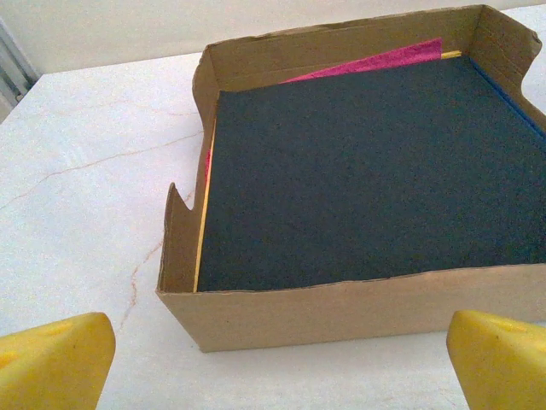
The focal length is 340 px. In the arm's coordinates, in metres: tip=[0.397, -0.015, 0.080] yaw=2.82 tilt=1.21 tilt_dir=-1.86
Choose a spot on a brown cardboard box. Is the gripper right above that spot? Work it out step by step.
Brown cardboard box: at (224, 320)
Spot straight below the gripper: (294, 394)
Gap right in the image ≈ -0.023 m
Gap up in the image ≈ 0.018 m
Image right, in the arm's axes = (cos(yaw), sin(yaw)) = (cos(2.82), sin(2.82)) = (-0.949, 0.316)
Image up, in the arm's axes = (-sin(yaw), cos(yaw)) = (-0.316, -0.949)
Move = gap right × image right + gap up × image up = -0.023 × (-0.949, 0.316) + 0.018 × (-0.316, -0.949) = (0.016, -0.024) m
Target = tip + move = (0.397, -0.015) + (0.016, -0.024) = (0.413, -0.039) m
Length of the move = √(0.016² + (-0.024)²) = 0.029 m
Lined up (within 0.02 m)? 0.029 ≥ 0.02, so no
